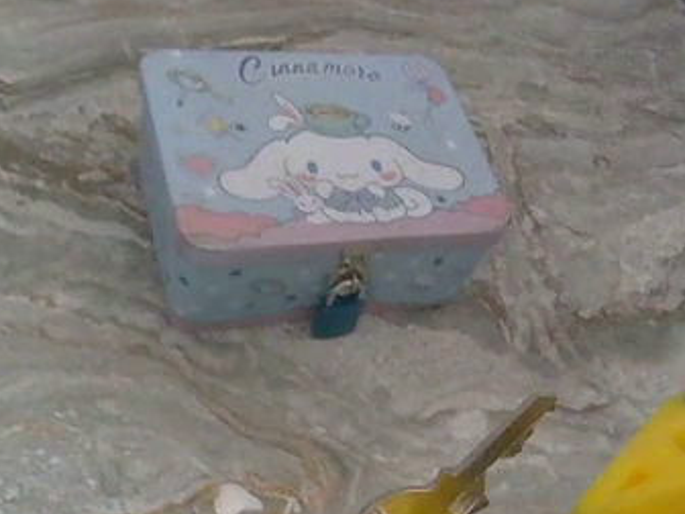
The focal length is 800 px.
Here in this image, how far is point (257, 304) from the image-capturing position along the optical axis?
0.409 meters

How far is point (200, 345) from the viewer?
409 mm

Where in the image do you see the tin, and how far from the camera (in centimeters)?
[321, 166], 40.4 centimeters

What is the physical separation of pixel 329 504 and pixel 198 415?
0.251 ft

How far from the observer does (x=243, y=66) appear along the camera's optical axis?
0.431 m

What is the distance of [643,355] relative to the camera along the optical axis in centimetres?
48.6

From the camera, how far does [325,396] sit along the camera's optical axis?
1.348ft

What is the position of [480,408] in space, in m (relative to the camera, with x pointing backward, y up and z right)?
(-0.431, -0.083, 0.075)

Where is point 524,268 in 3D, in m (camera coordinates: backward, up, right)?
(-0.504, -0.007, 0.115)

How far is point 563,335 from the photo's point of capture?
18.84 inches

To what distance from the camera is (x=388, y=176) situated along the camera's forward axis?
1.354 feet

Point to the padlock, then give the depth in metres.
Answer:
(335,317), 0.421 metres

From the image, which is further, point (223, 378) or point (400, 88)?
point (400, 88)

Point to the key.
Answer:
(445, 494)

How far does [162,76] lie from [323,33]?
20.8 cm

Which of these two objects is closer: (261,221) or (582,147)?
(261,221)

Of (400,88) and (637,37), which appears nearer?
(400,88)

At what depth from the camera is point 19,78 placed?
48.7 cm

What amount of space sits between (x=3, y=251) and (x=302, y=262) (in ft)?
0.512

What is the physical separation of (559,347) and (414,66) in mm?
186
